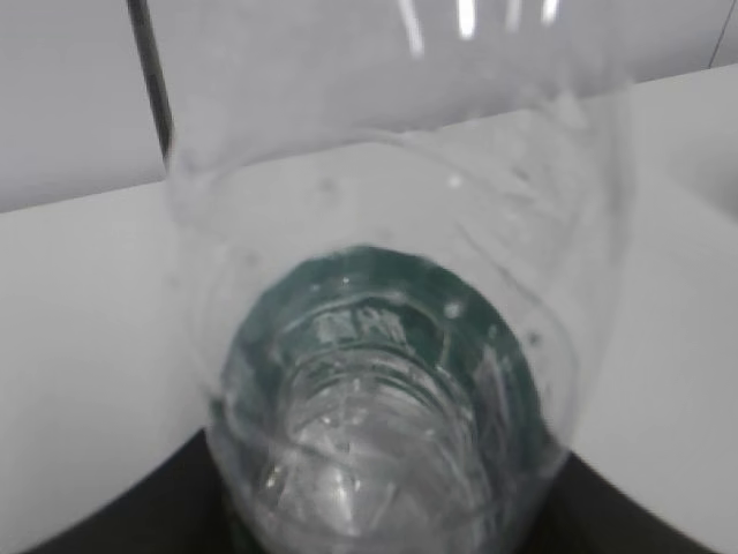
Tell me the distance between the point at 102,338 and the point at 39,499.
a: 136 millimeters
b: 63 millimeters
b
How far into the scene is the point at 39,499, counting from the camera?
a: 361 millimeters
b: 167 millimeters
b
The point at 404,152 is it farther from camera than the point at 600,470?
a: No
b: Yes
b
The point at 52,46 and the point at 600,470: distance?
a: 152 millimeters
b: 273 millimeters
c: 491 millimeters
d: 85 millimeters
b
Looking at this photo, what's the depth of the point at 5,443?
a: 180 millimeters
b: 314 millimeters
a
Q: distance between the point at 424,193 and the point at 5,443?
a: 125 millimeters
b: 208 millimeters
b
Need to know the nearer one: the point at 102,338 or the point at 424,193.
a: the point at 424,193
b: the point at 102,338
b
